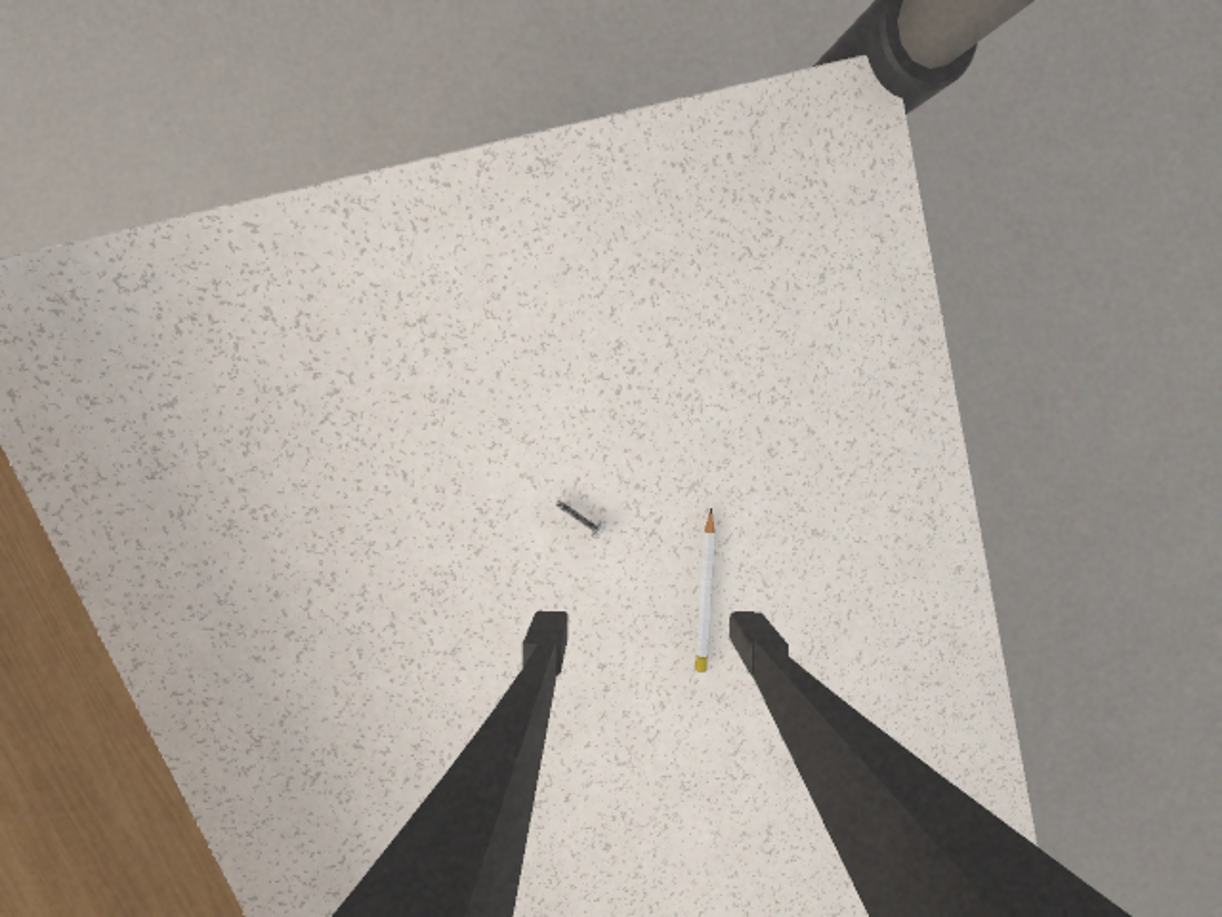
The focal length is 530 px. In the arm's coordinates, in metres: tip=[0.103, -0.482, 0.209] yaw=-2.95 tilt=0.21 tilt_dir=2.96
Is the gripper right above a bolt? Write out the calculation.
Bolt: pixel (583, 520)
Going straight down, the gripper lands at: (551, 466)
Gap right in the picture: about 0.023 m
Gap up in the picture: about -0.042 m
Picture right, in the arm's axes = (cos(yaw), sin(yaw)) = (cos(-2.95), sin(-2.95)) = (-0.982, -0.190)
Picture up, in the arm's axes = (-sin(yaw), cos(yaw)) = (0.190, -0.982)
Move = gap right * picture right + gap up * picture up = 0.023 * (-0.982, -0.190) + (-0.042) * (0.190, -0.982) = (-0.031, 0.037) m
Target = tip + move = (0.103, -0.482) + (-0.031, 0.037) = (0.072, -0.445) m
Length of the move = sqrt((-0.031)^2 + 0.037^2) = 0.048 m
Lined up (within 0.02 m)? 0.048 >= 0.02, so no
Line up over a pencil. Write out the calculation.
Pencil: pixel (705, 595)
Going straight down, the gripper lands at: (551, 466)
Gap right in the picture: about 0.127 m
Gap up in the picture: about -0.111 m
Picture right, in the arm's axes = (cos(yaw), sin(yaw)) = (cos(-2.95), sin(-2.95)) = (-0.982, -0.190)
Picture up, in the arm's axes = (-sin(yaw), cos(yaw)) = (0.190, -0.982)
Move = gap right * picture right + gap up * picture up = 0.127 * (-0.982, -0.190) + (-0.111) * (0.190, -0.982) = (-0.146, 0.085) m
Target = tip + move = (0.103, -0.482) + (-0.146, 0.085) = (-0.043, -0.397) m
Length of the move = sqrt((-0.146)^2 + 0.085^2) = 0.169 m
Lined up before the move (within 0.02 m)? 0.169 >= 0.02, so no
